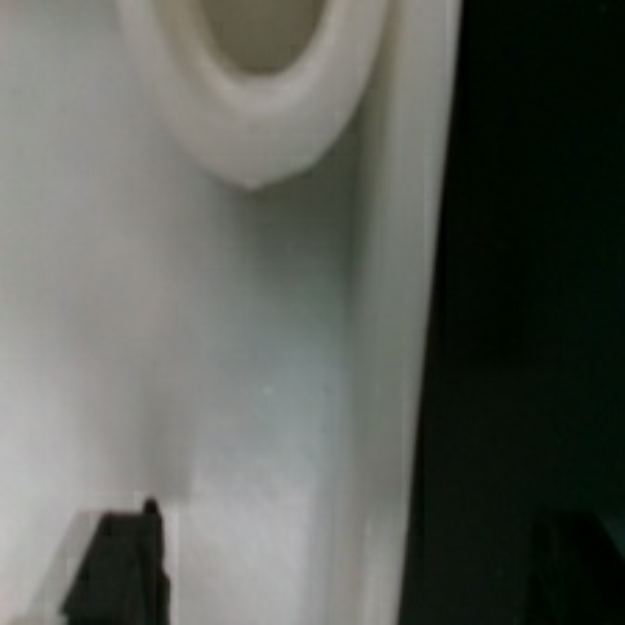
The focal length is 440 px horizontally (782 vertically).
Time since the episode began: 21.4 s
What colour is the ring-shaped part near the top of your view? Off-white
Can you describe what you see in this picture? A blurry close-up shows a pale surface with a raised edge and a rounded ring-shaped part at the top, a very dark area on the right, and a dark fingertip-like shape at the lower left.
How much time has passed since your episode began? 21.4 s
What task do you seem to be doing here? Unclear; perhaps handling or assembling a white part
What depth does the camera see the spot at (258, 71) at, in mm? A rough figure will do. Leave out the unit. 81
Report the point-to-point distance between the spot at (249, 364) and the spot at (258, 71). Give it in mm. A rough figure will do. Leave out the unit. 34
How far does the spot at (403, 260) sit from the spot at (272, 394), in mm? A rough figure will do. Leave out the unit. 33
